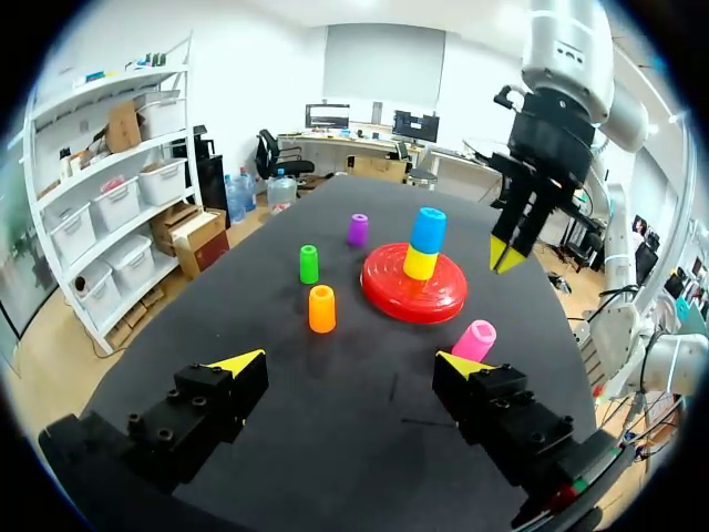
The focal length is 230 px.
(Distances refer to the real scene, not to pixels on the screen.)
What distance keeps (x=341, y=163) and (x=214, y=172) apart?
64.85 inches

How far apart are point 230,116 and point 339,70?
6.123 feet

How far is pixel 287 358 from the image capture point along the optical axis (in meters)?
0.244

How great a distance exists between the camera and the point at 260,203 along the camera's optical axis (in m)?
2.428

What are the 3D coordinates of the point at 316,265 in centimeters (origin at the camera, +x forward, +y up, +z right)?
(34.4, 0.8, -6.6)

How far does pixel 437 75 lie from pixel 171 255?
11.621 ft

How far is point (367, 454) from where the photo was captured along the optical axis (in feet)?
0.537

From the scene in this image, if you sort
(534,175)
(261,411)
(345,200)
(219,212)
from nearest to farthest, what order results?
(534,175) < (261,411) < (345,200) < (219,212)

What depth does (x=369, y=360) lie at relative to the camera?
0.833 ft

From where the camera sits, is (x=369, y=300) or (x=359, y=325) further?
(x=369, y=300)

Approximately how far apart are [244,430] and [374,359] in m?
0.165

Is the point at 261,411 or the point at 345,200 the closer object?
the point at 261,411

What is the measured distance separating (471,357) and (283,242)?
1.275 feet

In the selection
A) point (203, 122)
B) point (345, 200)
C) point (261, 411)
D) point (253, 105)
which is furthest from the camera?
point (253, 105)

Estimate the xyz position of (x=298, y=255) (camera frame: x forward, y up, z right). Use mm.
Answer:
(416, 28, -113)

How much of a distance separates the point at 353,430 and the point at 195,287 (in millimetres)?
321

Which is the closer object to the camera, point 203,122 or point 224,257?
point 224,257

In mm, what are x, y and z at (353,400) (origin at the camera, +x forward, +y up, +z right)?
(211, -132, -7)

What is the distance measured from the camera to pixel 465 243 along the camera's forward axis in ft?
1.714

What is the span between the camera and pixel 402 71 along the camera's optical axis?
227.9 cm

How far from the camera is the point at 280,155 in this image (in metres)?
2.590

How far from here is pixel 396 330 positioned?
0.294 metres

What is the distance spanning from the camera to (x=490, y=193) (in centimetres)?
237.2
